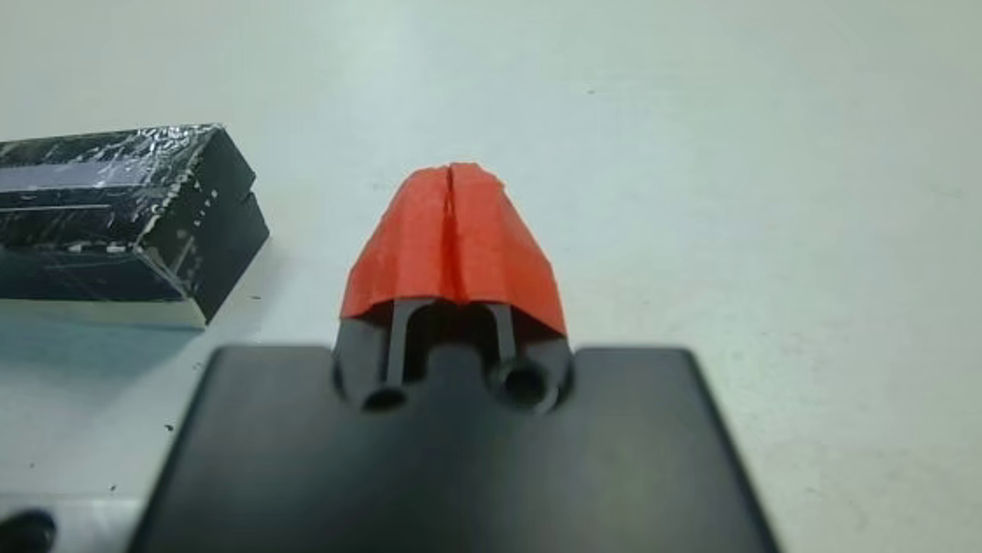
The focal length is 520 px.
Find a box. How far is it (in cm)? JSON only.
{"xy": [79, 231], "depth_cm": 14.8}
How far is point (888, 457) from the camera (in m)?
0.113
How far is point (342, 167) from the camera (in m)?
0.240
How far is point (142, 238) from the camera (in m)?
0.141
